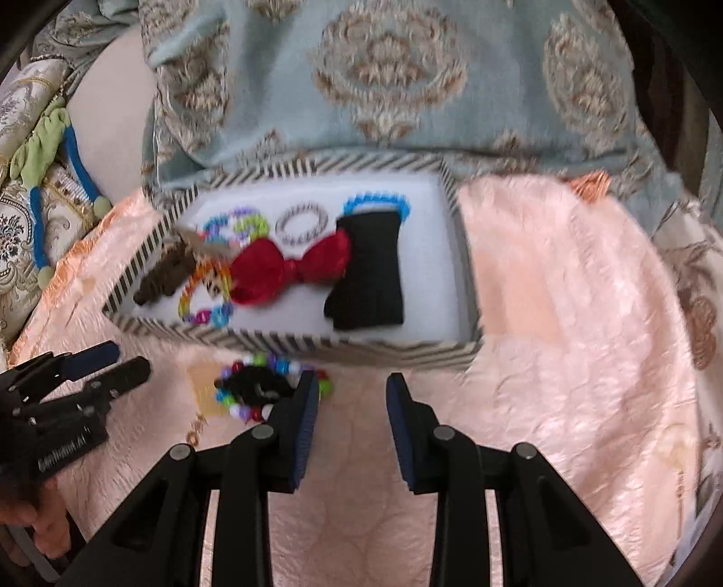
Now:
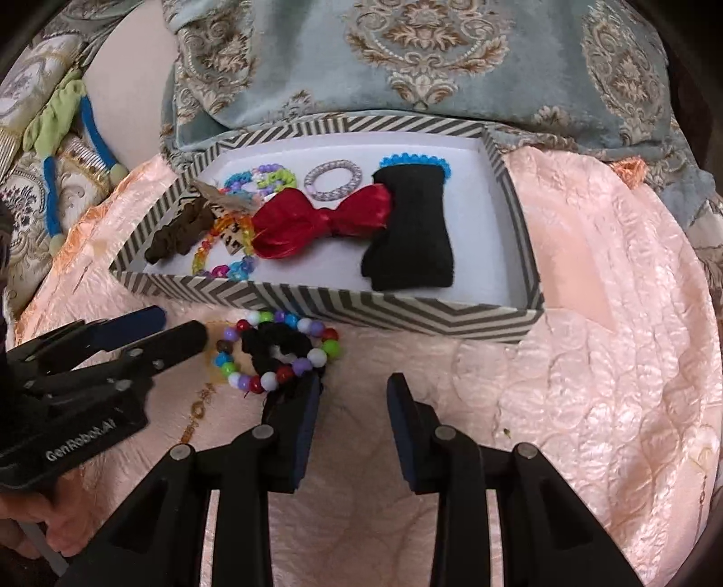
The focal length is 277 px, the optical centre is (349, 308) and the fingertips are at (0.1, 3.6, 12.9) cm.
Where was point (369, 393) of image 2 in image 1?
[338, 420]
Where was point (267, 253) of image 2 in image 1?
[243, 301]
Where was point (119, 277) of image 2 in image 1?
[112, 318]
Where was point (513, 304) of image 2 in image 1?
[457, 337]
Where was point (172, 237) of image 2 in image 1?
[158, 282]
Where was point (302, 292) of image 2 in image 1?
[273, 338]
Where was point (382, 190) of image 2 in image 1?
[343, 238]
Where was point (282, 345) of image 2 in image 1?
[261, 384]
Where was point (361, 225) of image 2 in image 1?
[324, 273]
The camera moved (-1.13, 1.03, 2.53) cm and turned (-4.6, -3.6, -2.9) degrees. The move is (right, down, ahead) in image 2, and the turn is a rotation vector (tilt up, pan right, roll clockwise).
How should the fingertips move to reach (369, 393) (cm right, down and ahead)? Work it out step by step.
Same point in image 1: (338, 420)
Lens distortion: too large to triangulate
Depth by eye ~ 13.0 cm
Right of the camera = (x - centre x) * depth / focal length = (369 - 349) * 13.0 / 277 = 0.9 cm
Down from the camera = (y - centre y) * depth / focal length = (393 - 308) * 13.0 / 277 = 4.0 cm
From the fingertips = (right, down, depth) - fingertips = (0.9, 4.0, 13.0) - (0.1, 3.6, 12.9) = (0.8, 0.4, 0.1) cm
Between the fingers? yes
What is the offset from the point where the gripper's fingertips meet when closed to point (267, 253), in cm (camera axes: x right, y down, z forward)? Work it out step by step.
Same point in image 1: (243, 301)
Lens distortion: small
With the camera's turn undone = (243, 301) rotated by (4.6, 3.6, 2.9) degrees = (263, 274)
Shift in y = 274 - 253 = 21 px
Pixels from centre = 274 - 308 = -34 px
Depth = (focal length * move down - pixels from centre * move ahead) / shift = (277 * 1.03 - (-34) * 2.53) / 21 = (285.31 - (-86.02)) / 21 = 371.33 / 21 = 17.7 cm
Right of the camera ~ -5.5 cm
Down from the camera ~ -3.6 cm
From the fingertips = (right, down, depth) - fingertips = (-5.5, -3.6, 17.7) - (0.1, 3.6, 12.9) = (-5.6, -7.2, 4.8) cm
Between the fingers? no
